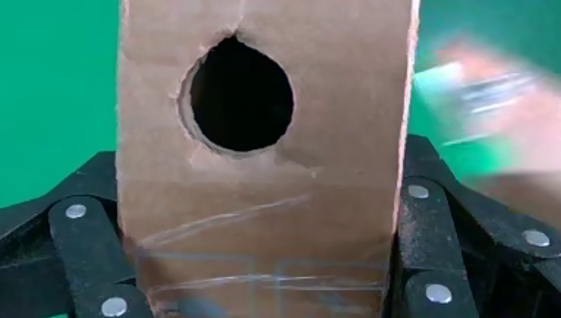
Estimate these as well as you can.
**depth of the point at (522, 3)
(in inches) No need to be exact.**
about 23 in

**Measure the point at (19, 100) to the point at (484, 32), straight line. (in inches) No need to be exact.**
about 17 in

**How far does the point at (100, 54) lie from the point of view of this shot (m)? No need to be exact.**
about 0.59 m

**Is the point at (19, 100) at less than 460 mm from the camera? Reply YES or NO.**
NO

